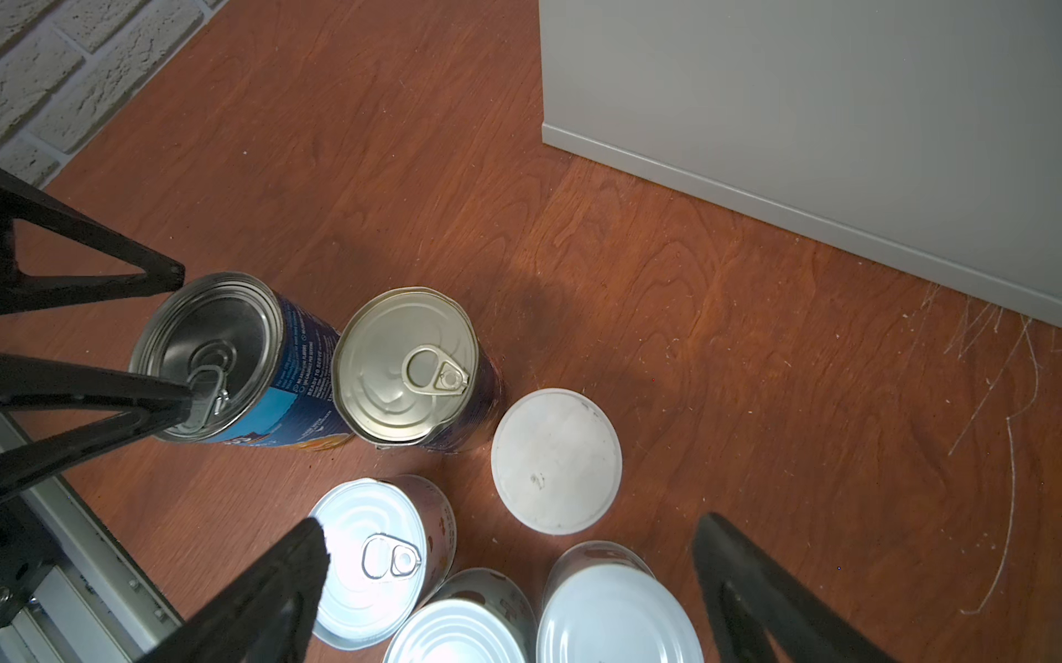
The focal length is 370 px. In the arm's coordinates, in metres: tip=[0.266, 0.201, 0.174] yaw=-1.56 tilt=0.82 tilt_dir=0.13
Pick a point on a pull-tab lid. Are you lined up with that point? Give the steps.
Pull-tab lid: pixel (407, 351)
Where the gripper would land if lowered straight down: (530, 502)
Offset right in the picture ~ -0.056 m
Offset up in the picture ~ 0.066 m
Picture right, in the arm's axes = (cos(yaw), sin(yaw)) = (cos(-1.56), sin(-1.56)) = (0.011, -1.000)
Picture up, in the arm's axes = (-sin(yaw), cos(yaw)) = (1.000, 0.011)
Move = offset right * picture right + offset up * picture up = -0.056 * (0.011, -1.000) + 0.066 * (1.000, 0.011) = (0.065, 0.057) m
Target = tip + move = (0.266, 0.201) + (0.065, 0.057) = (0.331, 0.258) m
Distance to move = sqrt(0.065**2 + 0.057**2) = 0.086 m
Lined up (within 0.02 m)? 0.086 >= 0.02, so no
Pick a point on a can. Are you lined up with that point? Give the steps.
Can: pixel (227, 339)
Where the gripper would land if lowered straight down: (530, 502)
Offset right in the picture ~ -0.155 m
Offset up in the picture ~ 0.076 m
Picture right, in the arm's axes = (cos(yaw), sin(yaw)) = (cos(-1.56), sin(-1.56)) = (0.011, -1.000)
Picture up, in the arm's axes = (-sin(yaw), cos(yaw)) = (1.000, 0.011)
Move = offset right * picture right + offset up * picture up = -0.155 * (0.011, -1.000) + 0.076 * (1.000, 0.011) = (0.074, 0.156) m
Target = tip + move = (0.266, 0.201) + (0.074, 0.156) = (0.340, 0.357) m
Distance to move = sqrt(0.074**2 + 0.156**2) = 0.173 m
Lined up (within 0.02 m)? 0.173 >= 0.02, so no
